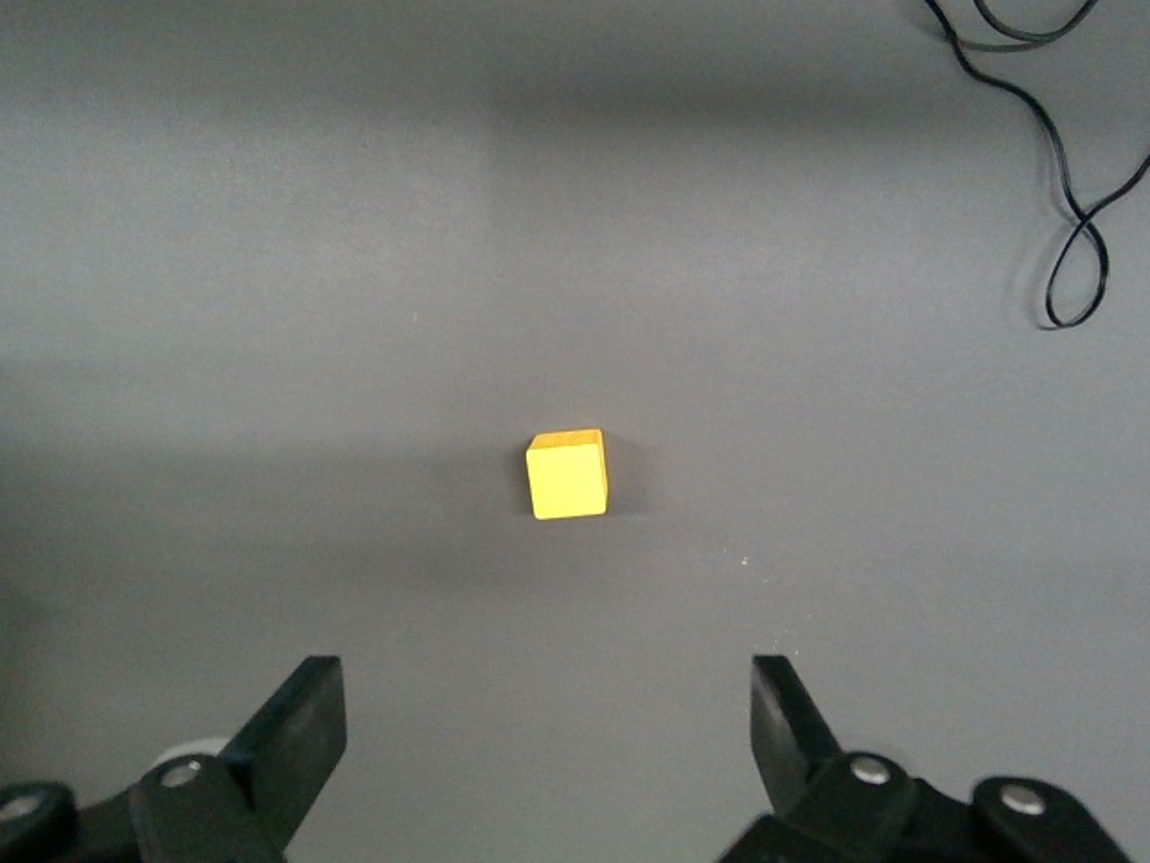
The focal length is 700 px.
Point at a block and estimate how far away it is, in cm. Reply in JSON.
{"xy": [566, 475], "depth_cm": 47.9}
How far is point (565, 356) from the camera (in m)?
0.515
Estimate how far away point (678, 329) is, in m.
0.506
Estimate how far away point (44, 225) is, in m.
0.518
